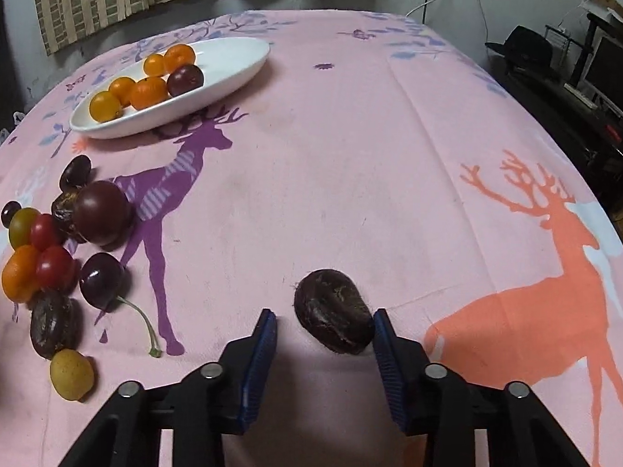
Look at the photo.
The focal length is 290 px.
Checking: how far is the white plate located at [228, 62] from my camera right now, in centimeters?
Maybe 30.4 cm.
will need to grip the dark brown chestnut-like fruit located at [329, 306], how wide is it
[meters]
Something like 0.036 m.
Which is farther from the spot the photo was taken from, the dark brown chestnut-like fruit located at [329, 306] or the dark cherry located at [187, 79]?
The dark cherry is further away.
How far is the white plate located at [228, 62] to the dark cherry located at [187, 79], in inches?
Roughly 4.4 in.
